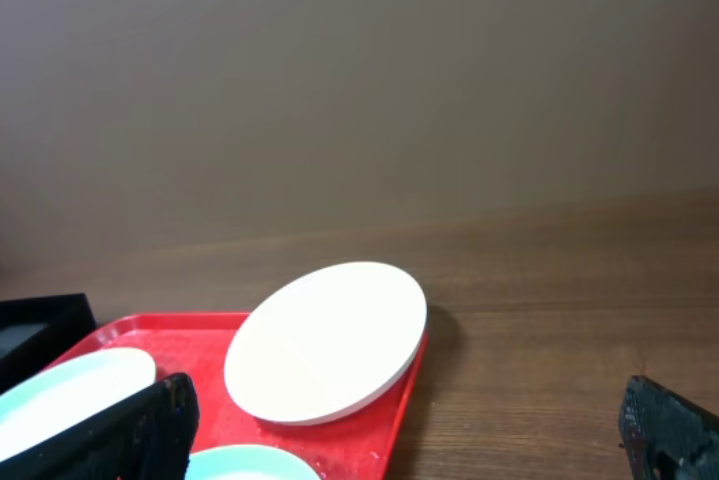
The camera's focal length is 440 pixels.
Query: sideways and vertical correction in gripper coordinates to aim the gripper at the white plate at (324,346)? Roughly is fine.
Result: left 81 mm and down 195 mm
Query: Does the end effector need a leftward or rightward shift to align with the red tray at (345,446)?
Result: left
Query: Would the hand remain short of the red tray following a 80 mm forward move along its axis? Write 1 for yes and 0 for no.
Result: 1
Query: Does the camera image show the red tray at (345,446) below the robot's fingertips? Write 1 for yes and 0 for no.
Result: 1
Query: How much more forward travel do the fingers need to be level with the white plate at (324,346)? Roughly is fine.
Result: 259 mm
